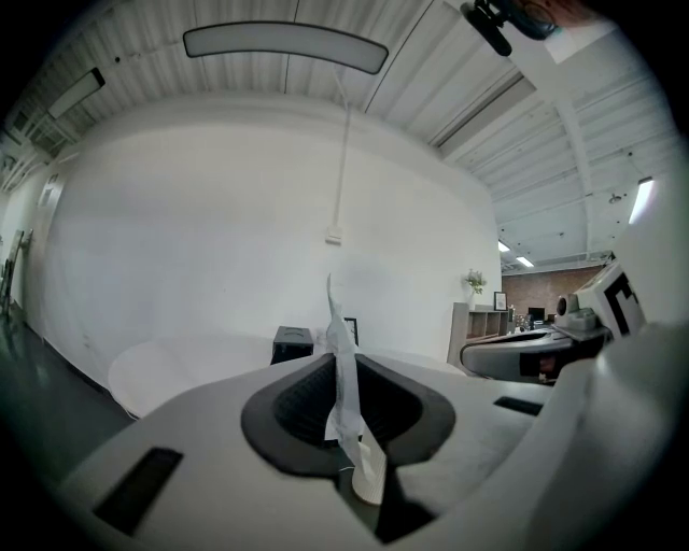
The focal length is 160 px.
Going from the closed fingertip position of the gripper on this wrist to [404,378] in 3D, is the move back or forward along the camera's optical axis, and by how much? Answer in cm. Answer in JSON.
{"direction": "back", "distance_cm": 4.0}

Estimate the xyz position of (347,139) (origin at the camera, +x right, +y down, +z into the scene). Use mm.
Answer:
(21, -983, 973)

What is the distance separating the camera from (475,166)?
1.378m

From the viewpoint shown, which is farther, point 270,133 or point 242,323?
point 270,133

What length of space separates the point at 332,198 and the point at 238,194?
0.522 metres

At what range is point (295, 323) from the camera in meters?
0.771

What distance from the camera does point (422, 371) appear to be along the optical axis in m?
0.072

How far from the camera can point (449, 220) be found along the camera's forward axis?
1.190 m

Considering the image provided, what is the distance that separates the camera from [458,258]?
117.0 centimetres

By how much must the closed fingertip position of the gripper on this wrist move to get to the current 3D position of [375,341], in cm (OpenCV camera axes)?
(16.9, 32.9, 77.6)

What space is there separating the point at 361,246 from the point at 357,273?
15.7 centimetres

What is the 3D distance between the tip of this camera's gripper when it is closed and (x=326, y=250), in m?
0.772

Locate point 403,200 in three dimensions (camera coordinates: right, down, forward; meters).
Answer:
(0.414, -0.526, 1.050)

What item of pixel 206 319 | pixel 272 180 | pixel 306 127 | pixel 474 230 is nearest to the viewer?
pixel 206 319

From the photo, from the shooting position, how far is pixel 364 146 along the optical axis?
1.009 metres

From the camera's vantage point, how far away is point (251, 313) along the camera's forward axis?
71.0 centimetres

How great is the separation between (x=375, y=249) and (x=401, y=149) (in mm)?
973

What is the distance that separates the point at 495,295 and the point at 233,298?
219.0 cm

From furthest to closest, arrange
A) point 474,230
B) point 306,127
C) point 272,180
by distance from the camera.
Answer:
point 474,230, point 306,127, point 272,180

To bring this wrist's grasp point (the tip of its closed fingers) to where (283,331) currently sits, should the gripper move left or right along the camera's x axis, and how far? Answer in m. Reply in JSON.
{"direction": "left", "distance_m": 0.271}

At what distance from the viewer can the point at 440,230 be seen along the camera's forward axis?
1138mm

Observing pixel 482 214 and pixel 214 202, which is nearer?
pixel 214 202

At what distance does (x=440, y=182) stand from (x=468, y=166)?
2.440ft

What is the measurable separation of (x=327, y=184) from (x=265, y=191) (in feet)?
1.178

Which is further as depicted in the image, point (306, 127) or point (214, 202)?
point (306, 127)

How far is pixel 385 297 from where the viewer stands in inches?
36.62

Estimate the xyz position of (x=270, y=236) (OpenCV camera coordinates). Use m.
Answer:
(-0.371, -0.198, 0.769)
